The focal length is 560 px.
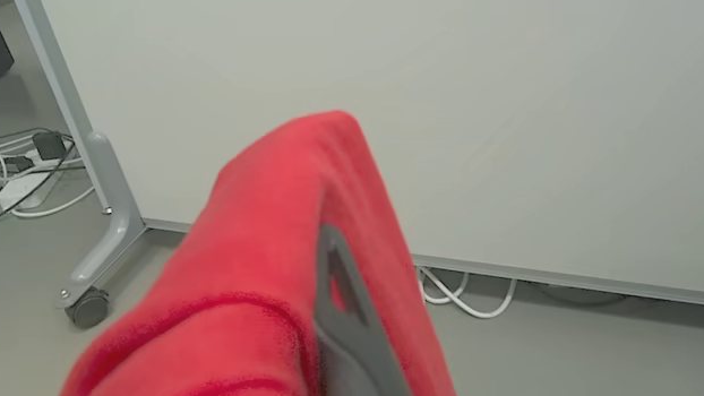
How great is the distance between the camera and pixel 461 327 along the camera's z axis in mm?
757

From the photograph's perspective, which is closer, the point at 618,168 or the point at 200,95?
the point at 618,168

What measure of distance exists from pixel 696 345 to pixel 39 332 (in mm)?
920

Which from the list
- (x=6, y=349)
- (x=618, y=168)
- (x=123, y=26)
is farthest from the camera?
(x=6, y=349)

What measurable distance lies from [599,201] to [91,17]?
662mm

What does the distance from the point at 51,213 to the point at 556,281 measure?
3.162 feet

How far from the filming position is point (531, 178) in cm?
64.4

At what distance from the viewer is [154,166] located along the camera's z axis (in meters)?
0.826

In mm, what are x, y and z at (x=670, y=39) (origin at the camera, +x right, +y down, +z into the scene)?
(284, -142, 518)

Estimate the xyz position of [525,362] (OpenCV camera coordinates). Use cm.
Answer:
(21.4, 20.5, 69.9)

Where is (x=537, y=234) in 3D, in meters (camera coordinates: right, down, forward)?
(0.221, 0.045, 0.686)

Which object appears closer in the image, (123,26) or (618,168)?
(618,168)

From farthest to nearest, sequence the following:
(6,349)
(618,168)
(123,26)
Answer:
(6,349)
(123,26)
(618,168)

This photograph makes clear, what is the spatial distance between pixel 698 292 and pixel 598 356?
0.446 ft

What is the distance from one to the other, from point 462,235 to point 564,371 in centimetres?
20.3

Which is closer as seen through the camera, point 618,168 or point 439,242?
point 618,168

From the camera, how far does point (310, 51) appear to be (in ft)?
2.077

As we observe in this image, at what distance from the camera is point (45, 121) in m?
1.515

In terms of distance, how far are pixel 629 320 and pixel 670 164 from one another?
9.77 inches

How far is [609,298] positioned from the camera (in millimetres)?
772

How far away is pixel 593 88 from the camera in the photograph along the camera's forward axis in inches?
22.22

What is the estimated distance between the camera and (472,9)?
0.555 meters

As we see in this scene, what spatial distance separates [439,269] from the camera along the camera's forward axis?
2.747ft
